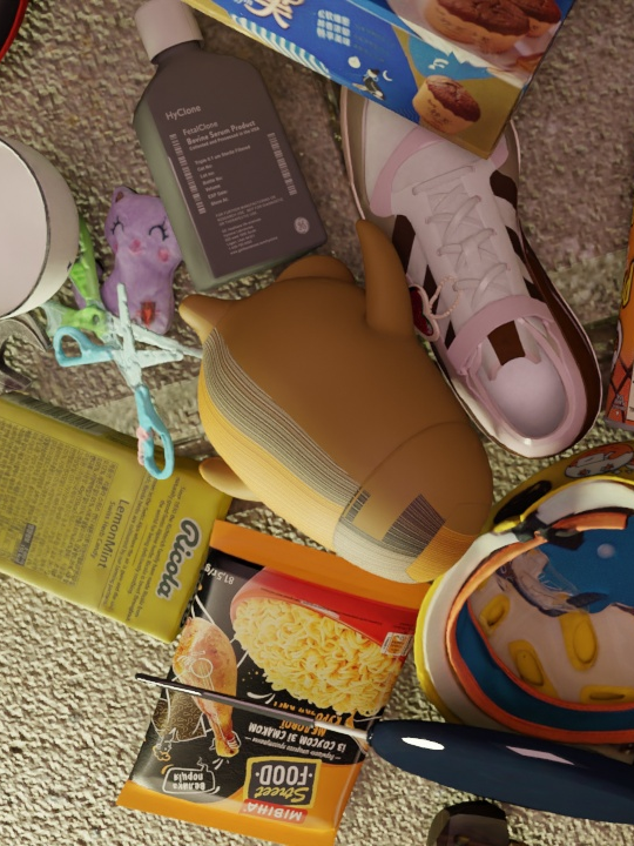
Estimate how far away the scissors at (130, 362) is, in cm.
68.3
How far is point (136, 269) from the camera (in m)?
0.699
